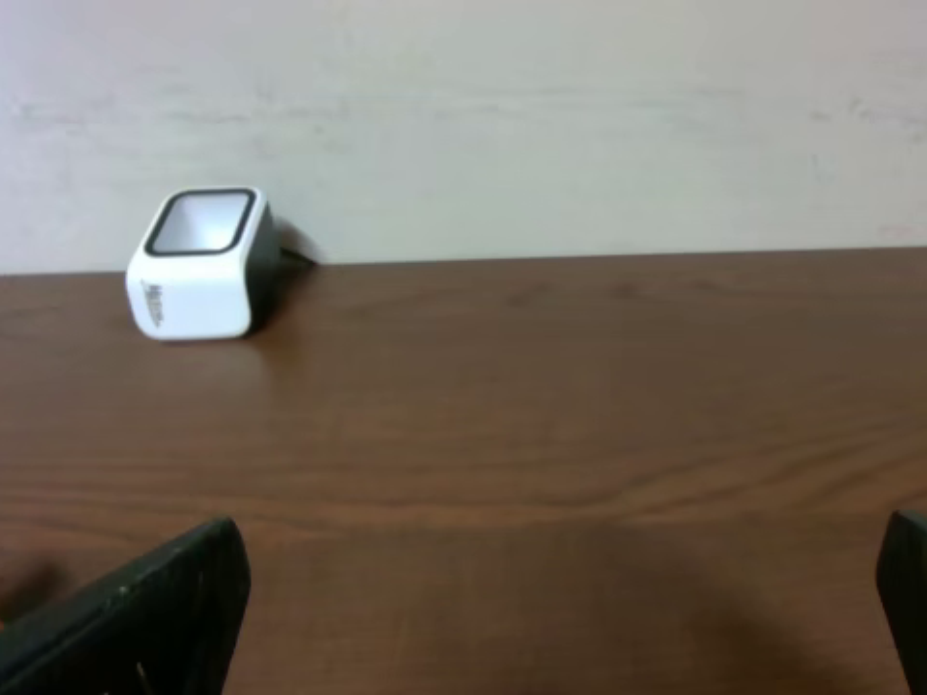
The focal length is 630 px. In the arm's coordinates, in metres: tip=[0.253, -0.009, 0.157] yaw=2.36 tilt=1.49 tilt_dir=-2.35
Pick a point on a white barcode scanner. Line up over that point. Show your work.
White barcode scanner: pixel (201, 271)
Going straight down, the gripper lands: below the picture
Gap right in the picture: about -0.263 m
Gap up in the picture: about 0.353 m
Picture right, in the arm's axes = (cos(yaw), sin(yaw)) = (cos(2.36), sin(2.36)) = (-0.710, 0.704)
Picture up, in the arm's axes = (-sin(yaw), cos(yaw)) = (-0.704, -0.710)
Move = gap right * picture right + gap up * picture up = -0.263 * (-0.710, 0.704) + 0.353 * (-0.704, -0.710) = (-0.062, -0.436) m
Goal = tip + move = (0.253, -0.009) + (-0.062, -0.436) = (0.191, -0.445) m
Distance to move = sqrt((-0.062)^2 + (-0.436)^2) = 0.440 m
Lined up before moving (within 0.02 m)? 0.440 >= 0.02, so no
